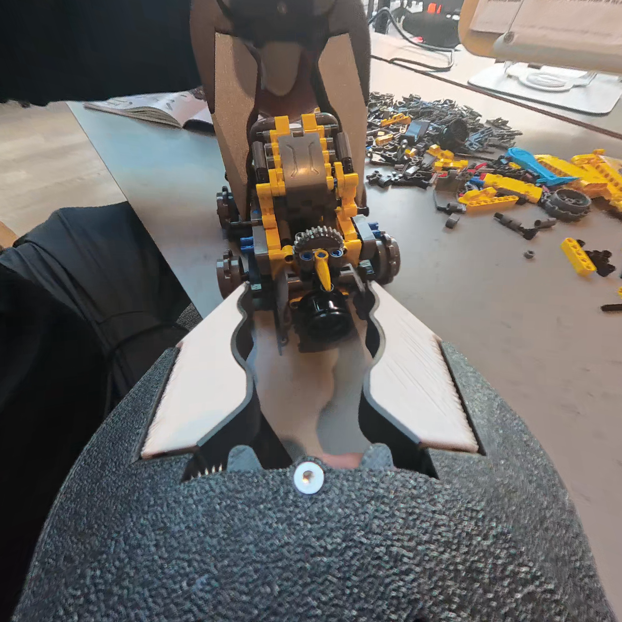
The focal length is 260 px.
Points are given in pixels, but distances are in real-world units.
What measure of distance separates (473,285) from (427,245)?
0.175 ft

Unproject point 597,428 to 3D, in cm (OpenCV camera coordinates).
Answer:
(16.5, 6.8, 15.1)

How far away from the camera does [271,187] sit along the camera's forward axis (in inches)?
5.64

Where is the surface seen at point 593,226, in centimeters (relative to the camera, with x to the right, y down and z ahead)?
(27.4, -8.1, 25.3)

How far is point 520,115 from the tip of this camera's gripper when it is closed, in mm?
501

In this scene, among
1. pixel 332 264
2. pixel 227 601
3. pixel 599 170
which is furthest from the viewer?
pixel 599 170

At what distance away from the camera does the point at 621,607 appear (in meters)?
0.111

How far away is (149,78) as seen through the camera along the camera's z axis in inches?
9.69

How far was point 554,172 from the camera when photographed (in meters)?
0.291

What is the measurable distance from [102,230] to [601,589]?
1.862 ft

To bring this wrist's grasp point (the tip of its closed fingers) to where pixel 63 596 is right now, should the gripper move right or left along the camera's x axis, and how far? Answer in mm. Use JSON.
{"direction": "left", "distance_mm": 38}

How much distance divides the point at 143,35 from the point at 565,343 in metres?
0.409

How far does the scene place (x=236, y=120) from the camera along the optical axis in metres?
0.161

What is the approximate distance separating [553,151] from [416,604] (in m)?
0.492

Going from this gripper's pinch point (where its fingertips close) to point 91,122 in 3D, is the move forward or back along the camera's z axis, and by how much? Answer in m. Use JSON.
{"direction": "forward", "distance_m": 0.225}

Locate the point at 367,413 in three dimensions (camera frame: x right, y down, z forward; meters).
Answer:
(0.016, 0.028, 0.072)

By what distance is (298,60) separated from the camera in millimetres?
179

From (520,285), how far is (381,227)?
0.125m

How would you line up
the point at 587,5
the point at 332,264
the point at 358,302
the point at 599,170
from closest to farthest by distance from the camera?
the point at 332,264
the point at 358,302
the point at 599,170
the point at 587,5

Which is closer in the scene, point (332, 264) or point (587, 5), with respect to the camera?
point (332, 264)

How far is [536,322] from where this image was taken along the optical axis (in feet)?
0.627

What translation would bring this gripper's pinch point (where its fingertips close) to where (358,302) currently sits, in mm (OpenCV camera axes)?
(32, 8, 18)

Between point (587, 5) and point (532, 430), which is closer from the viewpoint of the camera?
point (532, 430)

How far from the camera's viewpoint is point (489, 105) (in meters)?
0.426

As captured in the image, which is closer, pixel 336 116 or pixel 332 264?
pixel 332 264

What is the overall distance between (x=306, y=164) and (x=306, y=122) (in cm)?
3.0

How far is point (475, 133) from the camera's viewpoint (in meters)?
0.340
